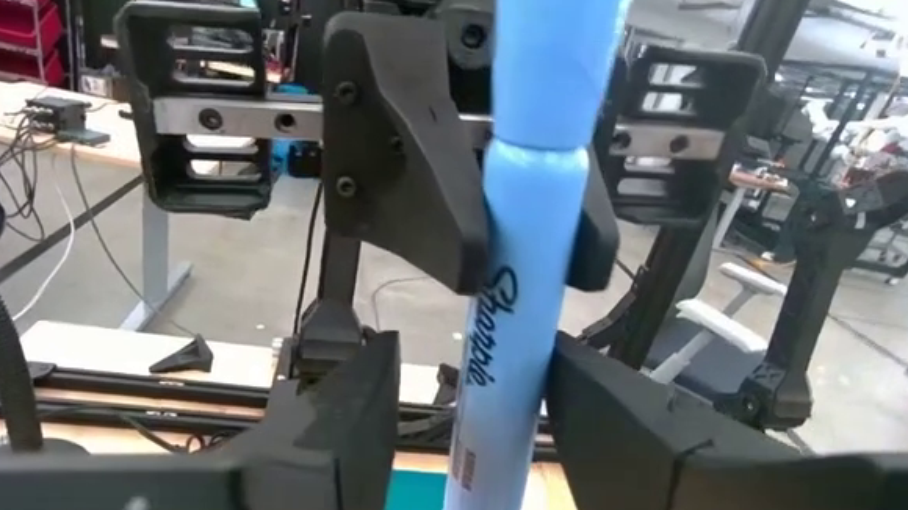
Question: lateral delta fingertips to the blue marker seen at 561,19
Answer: 9 millimeters to the right

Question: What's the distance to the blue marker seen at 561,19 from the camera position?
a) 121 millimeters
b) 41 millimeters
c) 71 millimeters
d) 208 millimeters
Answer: c

